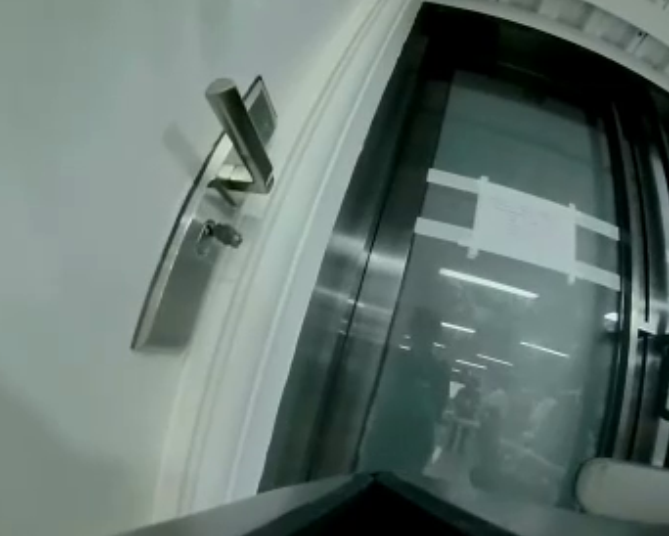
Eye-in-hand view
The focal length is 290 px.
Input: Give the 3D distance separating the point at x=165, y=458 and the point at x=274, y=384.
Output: 26.6 centimetres.
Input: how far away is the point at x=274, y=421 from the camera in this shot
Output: 55.3 centimetres.
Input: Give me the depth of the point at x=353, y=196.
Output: 74.2 centimetres.
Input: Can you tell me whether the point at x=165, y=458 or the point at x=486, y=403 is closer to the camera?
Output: The point at x=165, y=458.
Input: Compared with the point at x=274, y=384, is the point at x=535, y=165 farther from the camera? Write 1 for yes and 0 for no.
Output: 1
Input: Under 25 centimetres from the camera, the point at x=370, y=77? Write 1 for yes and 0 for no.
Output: 0
